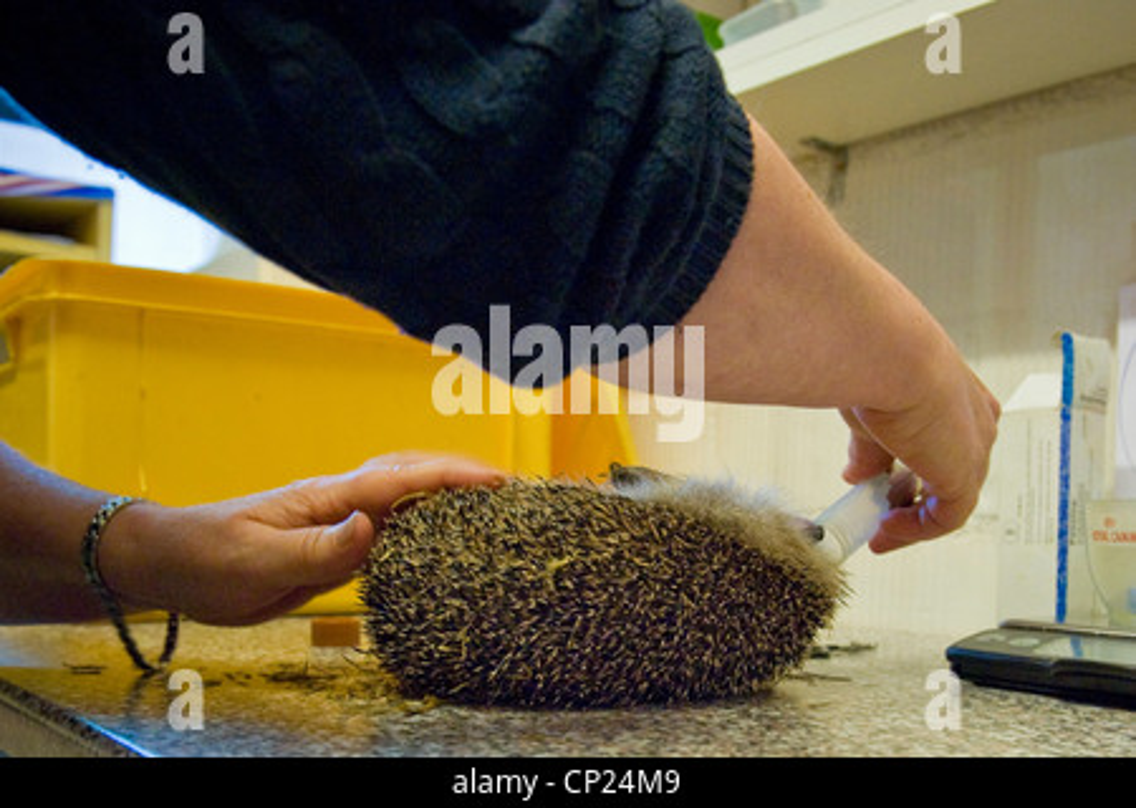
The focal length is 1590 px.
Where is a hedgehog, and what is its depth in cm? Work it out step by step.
Location: (597, 592)
Edge pixels: (364, 597), (844, 587)
Apparent span = √((844 − 364)² + (597 − 587)²) = 480 px
Real span ≈ 19.1 cm
Depth = focal length × real span / apparent span = 1590 × 19.1 / 480 = 63.3 cm
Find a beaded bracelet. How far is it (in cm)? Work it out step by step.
Location: (107, 592)
Edge pixels: (94, 516), (152, 672)
Apparent span = √((152 − 94)² + (672 − 516)²) = 166 px
Real span ≈ 7.5 cm
Depth = focal length × real span / apparent span = 1590 × 7.5 / 166 = 71.8 cm
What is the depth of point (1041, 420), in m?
0.912
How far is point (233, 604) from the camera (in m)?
0.699
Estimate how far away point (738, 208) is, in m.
0.546
